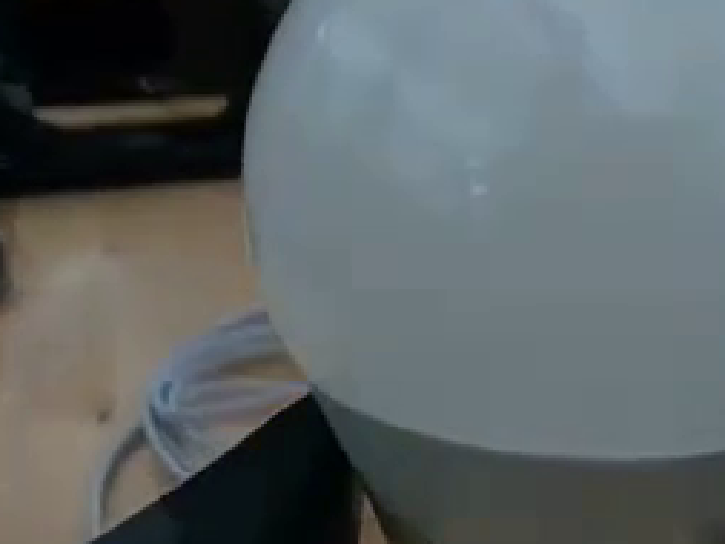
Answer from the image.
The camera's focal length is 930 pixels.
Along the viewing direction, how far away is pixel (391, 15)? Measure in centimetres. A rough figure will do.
7
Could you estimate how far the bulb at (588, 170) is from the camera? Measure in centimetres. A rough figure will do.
6
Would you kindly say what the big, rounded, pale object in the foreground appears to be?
It appears to be a light bulb with a smooth whitish dome.
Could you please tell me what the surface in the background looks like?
Light brown, wood-like surface
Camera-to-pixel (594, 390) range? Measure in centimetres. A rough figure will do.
7
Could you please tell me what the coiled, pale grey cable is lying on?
The light brown surface
